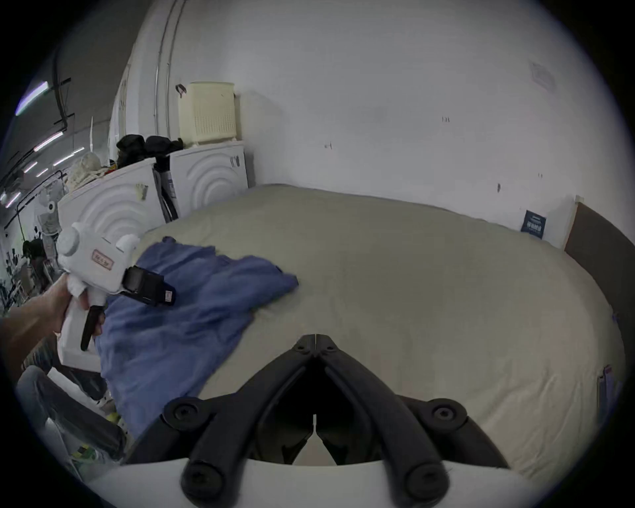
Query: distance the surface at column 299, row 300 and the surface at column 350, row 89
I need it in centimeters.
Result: About 107.5 cm, straight-line.
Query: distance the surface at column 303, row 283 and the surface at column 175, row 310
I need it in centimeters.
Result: About 24.3 cm, straight-line.
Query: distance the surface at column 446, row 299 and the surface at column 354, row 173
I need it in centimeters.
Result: About 88.1 cm, straight-line.
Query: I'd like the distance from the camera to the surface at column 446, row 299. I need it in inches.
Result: It's roughly 11.1 in from the lens.
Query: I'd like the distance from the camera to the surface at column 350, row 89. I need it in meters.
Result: Roughly 0.743 m.
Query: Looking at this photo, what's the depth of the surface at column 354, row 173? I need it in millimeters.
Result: Around 981 mm.
